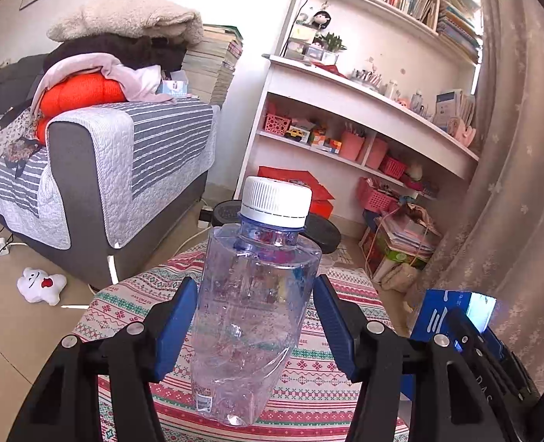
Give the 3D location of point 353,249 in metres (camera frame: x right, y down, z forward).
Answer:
(0.454, 0.157, 1.268)

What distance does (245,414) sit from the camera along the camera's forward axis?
0.403 ft

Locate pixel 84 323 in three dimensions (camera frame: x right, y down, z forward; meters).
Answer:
(-0.294, 0.165, 0.267)

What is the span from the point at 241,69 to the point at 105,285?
41.38 inches

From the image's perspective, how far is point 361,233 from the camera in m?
1.369

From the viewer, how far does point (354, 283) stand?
57.7 centimetres

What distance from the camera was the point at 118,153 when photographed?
395 millimetres

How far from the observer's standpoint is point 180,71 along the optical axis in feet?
2.267

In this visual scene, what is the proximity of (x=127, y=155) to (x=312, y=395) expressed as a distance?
57.3cm

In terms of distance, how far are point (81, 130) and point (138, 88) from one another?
0.278m

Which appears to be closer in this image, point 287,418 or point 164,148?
point 287,418

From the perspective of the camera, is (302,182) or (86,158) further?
(302,182)

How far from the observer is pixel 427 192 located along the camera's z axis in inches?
41.02

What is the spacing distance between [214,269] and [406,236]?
3.354ft

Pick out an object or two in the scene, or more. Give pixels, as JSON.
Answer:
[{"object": "clear bottle", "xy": [253, 315]}]

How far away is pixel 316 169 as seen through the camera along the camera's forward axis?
122.0cm

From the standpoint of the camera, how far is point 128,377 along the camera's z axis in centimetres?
4.8

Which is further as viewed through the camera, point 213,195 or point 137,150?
point 213,195
